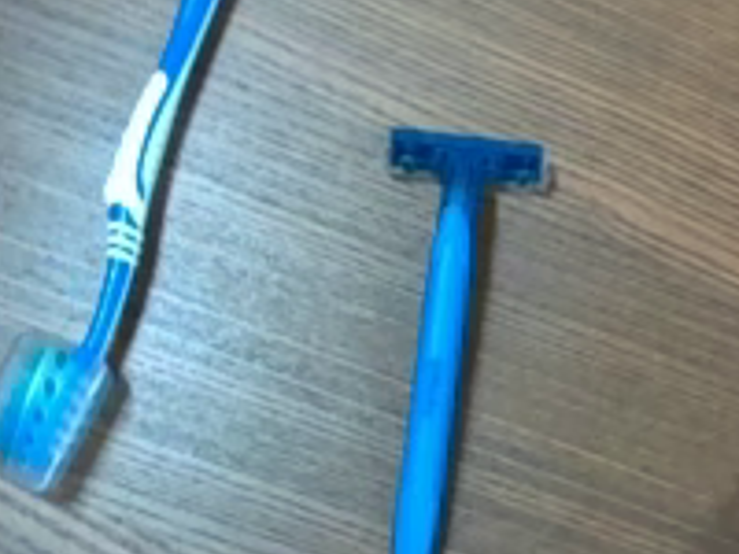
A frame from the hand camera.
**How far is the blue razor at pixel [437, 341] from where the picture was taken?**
About 30.0 centimetres from the camera.

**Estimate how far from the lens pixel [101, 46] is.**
It's about 34.8 centimetres away.

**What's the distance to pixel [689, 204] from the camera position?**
31.7 centimetres from the camera.

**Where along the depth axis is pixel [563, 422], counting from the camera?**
Close to 30.6 centimetres.

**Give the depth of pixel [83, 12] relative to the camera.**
Looks like 35.1 centimetres.

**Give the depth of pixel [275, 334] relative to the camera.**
32.1 centimetres.

